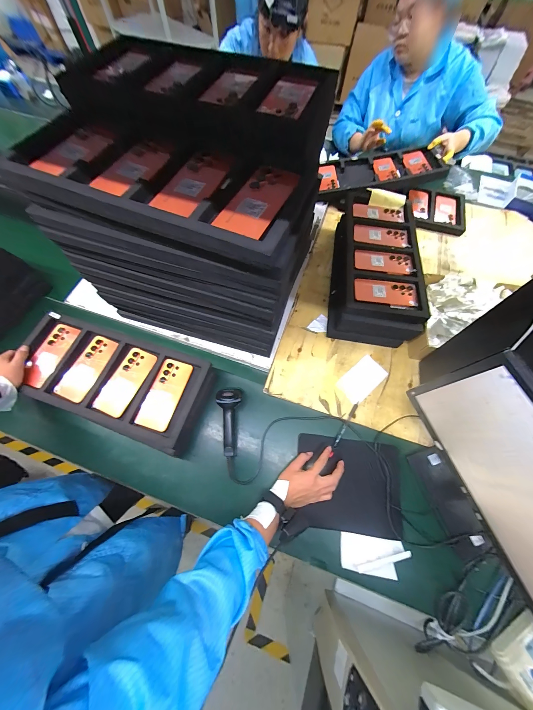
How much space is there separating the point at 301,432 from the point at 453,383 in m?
0.353

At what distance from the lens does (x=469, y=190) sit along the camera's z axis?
100.7 cm

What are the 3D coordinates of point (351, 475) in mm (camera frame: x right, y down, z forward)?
(212, 300, 585)

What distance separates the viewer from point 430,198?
0.946 meters

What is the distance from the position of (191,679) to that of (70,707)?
0.120 metres

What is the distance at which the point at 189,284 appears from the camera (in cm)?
46.2

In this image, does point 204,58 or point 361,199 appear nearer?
point 204,58

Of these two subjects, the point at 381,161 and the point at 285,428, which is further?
the point at 381,161

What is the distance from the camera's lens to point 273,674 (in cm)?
96.3

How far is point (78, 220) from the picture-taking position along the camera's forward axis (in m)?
0.423

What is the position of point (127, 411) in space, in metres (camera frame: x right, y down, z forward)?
(-0.332, 0.136, 0.560)

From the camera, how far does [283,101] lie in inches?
15.70

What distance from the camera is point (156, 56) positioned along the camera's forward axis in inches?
20.09

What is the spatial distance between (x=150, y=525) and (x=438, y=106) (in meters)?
1.759

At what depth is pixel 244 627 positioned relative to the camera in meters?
1.030

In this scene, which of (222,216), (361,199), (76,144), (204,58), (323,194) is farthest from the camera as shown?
(323,194)

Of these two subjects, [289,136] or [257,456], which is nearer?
[289,136]

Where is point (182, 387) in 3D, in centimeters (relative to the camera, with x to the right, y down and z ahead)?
(-21.3, 8.3, 59.7)

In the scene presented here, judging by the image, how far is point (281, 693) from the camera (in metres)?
0.934

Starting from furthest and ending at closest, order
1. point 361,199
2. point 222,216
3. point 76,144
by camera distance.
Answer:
point 361,199
point 76,144
point 222,216

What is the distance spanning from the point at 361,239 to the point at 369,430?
570 mm

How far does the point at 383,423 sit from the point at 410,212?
0.708m

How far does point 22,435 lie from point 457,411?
41.12 inches
